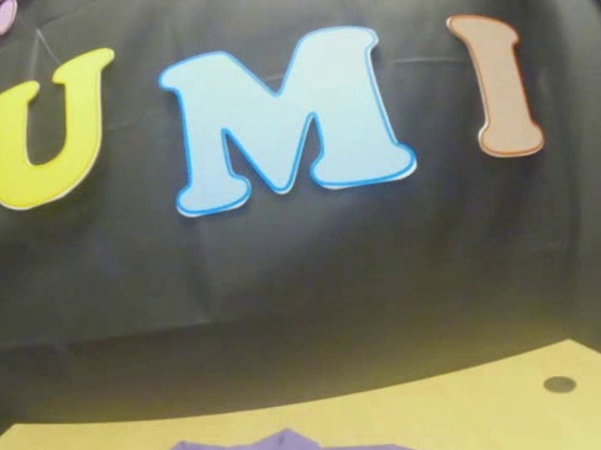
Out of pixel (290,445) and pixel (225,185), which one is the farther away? Pixel (225,185)
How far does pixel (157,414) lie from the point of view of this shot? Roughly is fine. Around 558 mm
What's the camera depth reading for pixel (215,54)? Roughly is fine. Around 573 mm
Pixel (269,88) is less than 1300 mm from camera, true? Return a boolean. True
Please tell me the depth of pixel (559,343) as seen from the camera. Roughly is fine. Around 577 mm
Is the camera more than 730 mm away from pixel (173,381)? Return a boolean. False
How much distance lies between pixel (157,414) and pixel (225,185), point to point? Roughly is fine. Around 440 mm
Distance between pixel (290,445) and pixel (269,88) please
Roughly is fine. Around 559 mm
